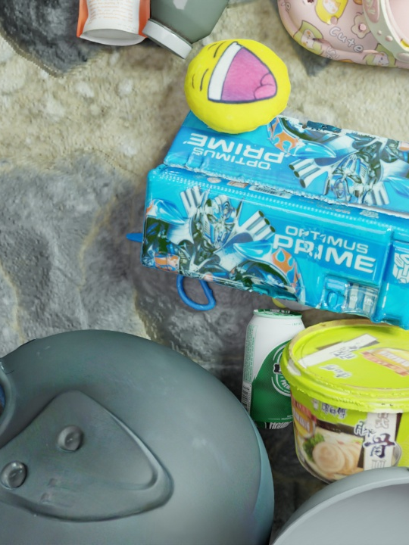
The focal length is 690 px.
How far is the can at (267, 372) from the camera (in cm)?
62.0
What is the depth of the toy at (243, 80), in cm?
61.1
